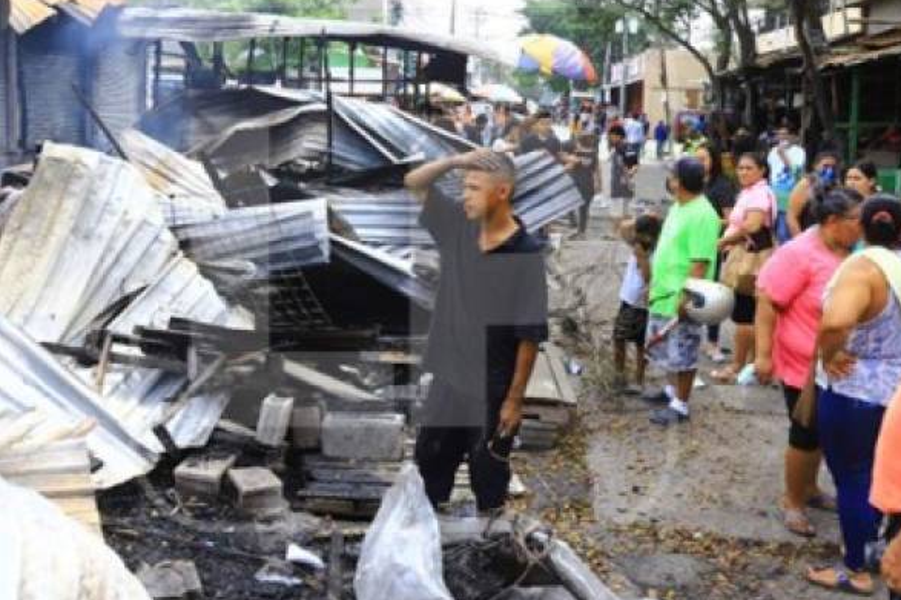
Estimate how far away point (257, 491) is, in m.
4.385
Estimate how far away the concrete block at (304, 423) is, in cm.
491.4
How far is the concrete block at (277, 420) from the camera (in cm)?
480.1
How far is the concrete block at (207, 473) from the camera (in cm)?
446.9
